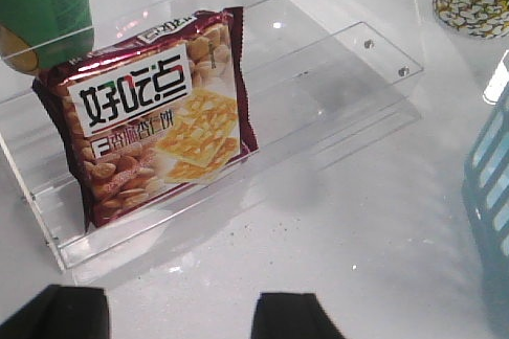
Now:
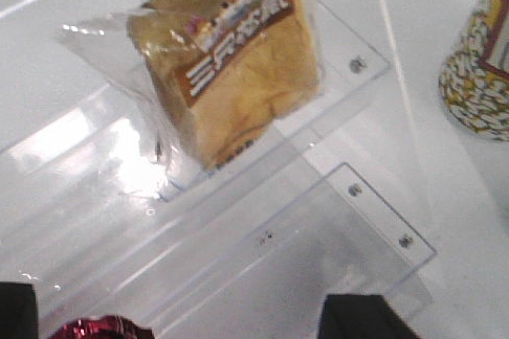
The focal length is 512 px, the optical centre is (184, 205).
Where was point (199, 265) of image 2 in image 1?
[253, 84]
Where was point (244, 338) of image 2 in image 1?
[284, 125]
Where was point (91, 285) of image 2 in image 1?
hidden
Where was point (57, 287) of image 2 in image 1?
hidden
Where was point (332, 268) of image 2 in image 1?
[350, 94]
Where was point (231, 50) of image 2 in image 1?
out of view
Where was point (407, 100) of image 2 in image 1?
[409, 10]
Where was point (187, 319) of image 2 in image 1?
hidden
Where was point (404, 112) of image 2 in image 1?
[406, 16]
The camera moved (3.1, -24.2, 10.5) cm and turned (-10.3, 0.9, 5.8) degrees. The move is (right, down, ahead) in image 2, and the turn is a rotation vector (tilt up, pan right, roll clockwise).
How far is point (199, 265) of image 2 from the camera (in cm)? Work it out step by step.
Match in image 1: (253, 84)
Lens distortion: small
With the camera's turn undone = (253, 84) rotated by (10.3, -0.9, -5.8) degrees = (231, -25)
Parallax in y = -25 - 265 = -290 px
Pixels from centre = -25 - 205 = -230 px
Depth = (focal length * move down - pixels from centre * move ahead) / parallax = (512 * (-24.2) - (-230) * 10.5) / (-290) = (-12390.4 - (-2415)) / (-290) = -9975.4 / (-290) = 34.4 cm
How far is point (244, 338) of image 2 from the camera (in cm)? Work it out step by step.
Match in image 1: (284, 125)
Lens distortion: small
With the camera's turn undone = (284, 125) rotated by (10.3, -0.9, -5.8) degrees = (266, 17)
Parallax in y = 17 - 338 = -321 px
Pixels from centre = 17 - 205 = -188 px
Depth = (focal length * move down - pixels from centre * move ahead) / parallax = (512 * (-24.2) - (-188) * 10.5) / (-321) = (-12390.4 - (-1974)) / (-321) = -10416.4 / (-321) = 32.4 cm
